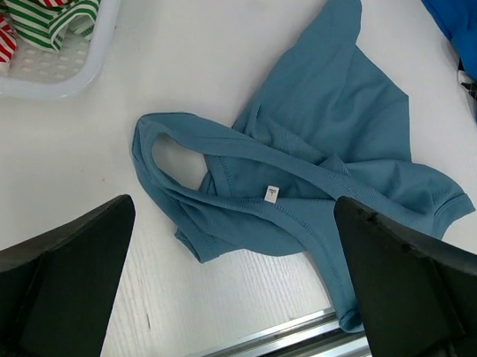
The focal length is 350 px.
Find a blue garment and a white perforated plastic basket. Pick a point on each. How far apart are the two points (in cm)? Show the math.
Blue garment: at (322, 134), depth ≈ 36.9 cm
White perforated plastic basket: at (58, 82), depth ≈ 24.3 cm
Difference across the image ≈ 21.8 cm
Depth difference = 36.9 - 24.3 = 12.6 cm
Total distance = sqrt(difference across the image^2 + depth difference^2) = sqrt(21.8^2 + 12.6^2) = 25.2 cm
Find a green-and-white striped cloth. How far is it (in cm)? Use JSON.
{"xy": [40, 25], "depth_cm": 33.0}
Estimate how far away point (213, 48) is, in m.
0.374
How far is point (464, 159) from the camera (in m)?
0.405
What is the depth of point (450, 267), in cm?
7.2
